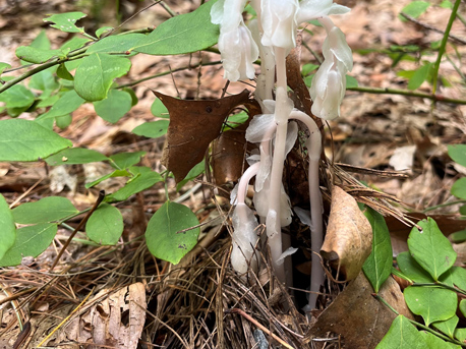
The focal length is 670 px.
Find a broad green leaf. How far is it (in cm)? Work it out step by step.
Position in the image: (181, 34)
Edges: (135, 51), (218, 25)
Apparent size = √((218 - 135)² + (51 - 25)²) = 87 px
Actual size ≈ 3.4 cm
Depth = focal length × actual size / apparent size = 670 × 3.4 / 87 = 26.2 cm
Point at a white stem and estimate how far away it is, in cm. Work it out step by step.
Position in the image: (313, 201)
Edges: (309, 116), (313, 307)
Apparent size = √((313 - 309)² + (307 - 116)²) = 191 px
Actual size ≈ 8.5 cm
Depth = focal length × actual size / apparent size = 670 × 8.5 / 191 = 29.8 cm
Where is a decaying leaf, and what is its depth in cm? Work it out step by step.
Position in the image: (361, 316)
Edges: (310, 337), (399, 290)
Apparent size = √((399 - 310)² + (337 - 290)²) = 101 px
Actual size ≈ 4.2 cm
Depth = focal length × actual size / apparent size = 670 × 4.2 / 101 = 27.9 cm
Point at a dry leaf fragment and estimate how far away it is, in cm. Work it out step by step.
Position in the image: (347, 235)
Edges: (342, 189), (350, 279)
Apparent size = √((350 - 342)² + (279 - 189)²) = 90 px
Actual size ≈ 3.5 cm
Depth = focal length × actual size / apparent size = 670 × 3.5 / 90 = 26.1 cm
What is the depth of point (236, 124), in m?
0.33
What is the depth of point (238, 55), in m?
0.26
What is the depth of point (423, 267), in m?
0.29
